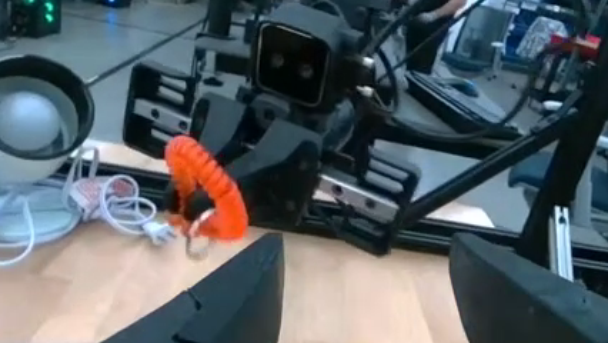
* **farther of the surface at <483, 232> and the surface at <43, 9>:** the surface at <43, 9>
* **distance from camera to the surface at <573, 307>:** 7cm
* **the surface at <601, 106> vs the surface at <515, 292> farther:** the surface at <601, 106>
